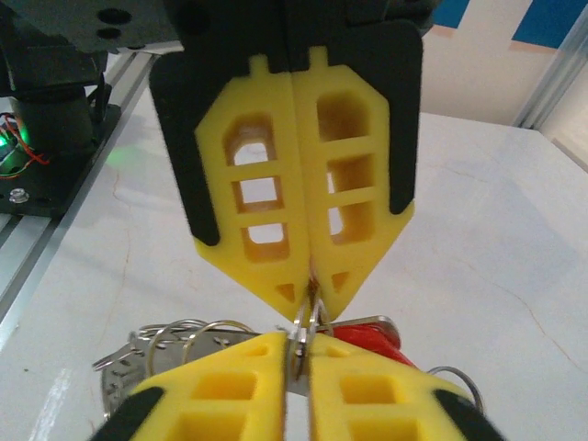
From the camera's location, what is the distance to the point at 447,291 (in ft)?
1.075

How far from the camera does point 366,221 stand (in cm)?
8.5

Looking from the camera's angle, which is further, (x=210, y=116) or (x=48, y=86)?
(x=48, y=86)

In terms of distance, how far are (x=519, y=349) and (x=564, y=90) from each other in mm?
614

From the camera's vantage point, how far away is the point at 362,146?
0.247 feet

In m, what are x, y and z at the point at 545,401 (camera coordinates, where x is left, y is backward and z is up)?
(-0.186, -0.264, -0.133)

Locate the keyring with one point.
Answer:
(305, 323)

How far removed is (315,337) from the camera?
8.5 cm

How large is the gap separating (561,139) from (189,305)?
2.440 feet

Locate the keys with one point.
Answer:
(369, 333)

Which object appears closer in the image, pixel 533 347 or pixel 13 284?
pixel 13 284

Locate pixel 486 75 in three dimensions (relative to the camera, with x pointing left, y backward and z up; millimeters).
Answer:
(-366, -674, 273)

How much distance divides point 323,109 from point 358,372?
0.054 meters

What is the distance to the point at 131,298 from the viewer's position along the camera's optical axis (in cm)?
26.3

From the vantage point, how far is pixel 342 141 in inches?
2.92

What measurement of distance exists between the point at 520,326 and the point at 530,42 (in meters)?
0.573

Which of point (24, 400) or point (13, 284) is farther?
point (13, 284)

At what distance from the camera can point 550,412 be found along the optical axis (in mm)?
258

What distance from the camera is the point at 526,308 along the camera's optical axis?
331mm
